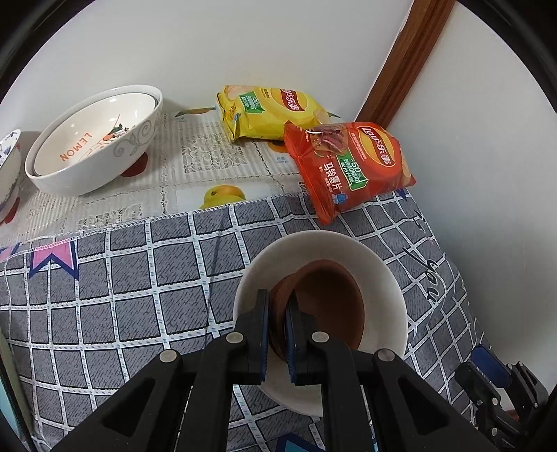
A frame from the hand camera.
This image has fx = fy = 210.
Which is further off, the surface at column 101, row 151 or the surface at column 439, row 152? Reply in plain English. Probably the surface at column 439, row 152.
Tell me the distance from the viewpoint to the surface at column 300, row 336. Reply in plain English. The surface at column 300, row 336 sits about 0.079m away.
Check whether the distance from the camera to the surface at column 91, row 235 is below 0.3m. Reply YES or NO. YES
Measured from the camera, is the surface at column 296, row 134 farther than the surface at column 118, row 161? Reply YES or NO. YES
